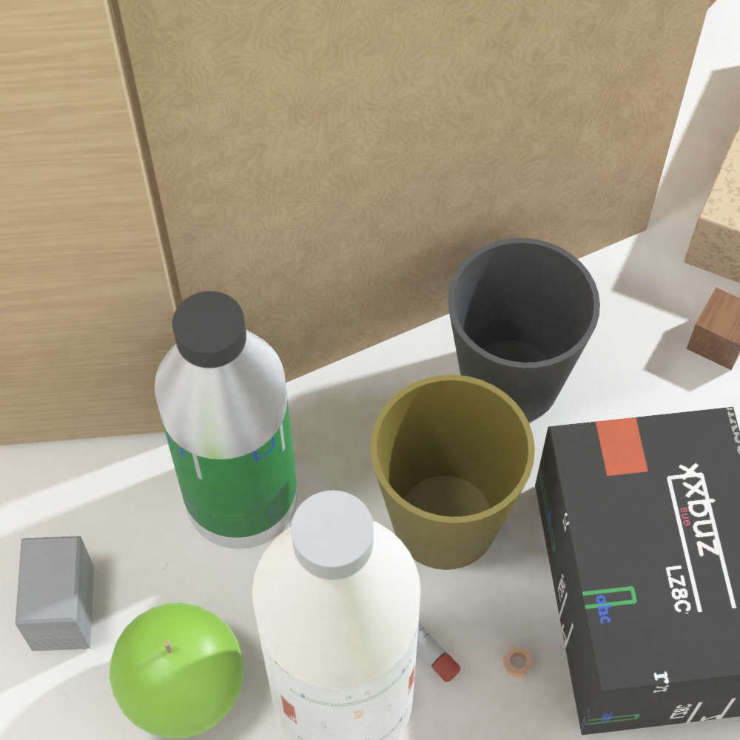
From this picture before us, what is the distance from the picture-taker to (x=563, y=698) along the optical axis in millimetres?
737

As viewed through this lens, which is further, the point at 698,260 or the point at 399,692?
the point at 698,260

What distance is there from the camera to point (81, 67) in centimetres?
54.7

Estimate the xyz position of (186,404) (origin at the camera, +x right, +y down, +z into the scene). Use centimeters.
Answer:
(-7.9, 1.5, 65.8)

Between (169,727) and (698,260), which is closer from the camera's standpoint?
(169,727)

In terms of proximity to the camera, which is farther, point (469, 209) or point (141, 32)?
point (469, 209)

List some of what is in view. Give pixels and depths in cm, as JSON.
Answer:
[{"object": "nut", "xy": [521, 654], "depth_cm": 74.3}, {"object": "cup", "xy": [522, 318], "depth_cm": 81.2}]

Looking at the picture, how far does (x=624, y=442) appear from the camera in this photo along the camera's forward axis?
2.381 ft

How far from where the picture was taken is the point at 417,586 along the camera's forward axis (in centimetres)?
60.7

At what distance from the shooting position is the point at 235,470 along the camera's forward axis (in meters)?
0.69

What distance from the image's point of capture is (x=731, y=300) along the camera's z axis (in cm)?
81.4

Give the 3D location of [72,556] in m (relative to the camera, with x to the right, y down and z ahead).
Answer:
(-0.142, 0.089, 0.728)

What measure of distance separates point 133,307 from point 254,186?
0.274 feet

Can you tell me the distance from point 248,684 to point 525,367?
20.5 cm

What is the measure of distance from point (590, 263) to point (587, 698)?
0.26m

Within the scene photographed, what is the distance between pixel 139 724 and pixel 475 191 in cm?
29.9

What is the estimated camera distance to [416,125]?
67.7 cm

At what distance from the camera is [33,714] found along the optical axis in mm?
734
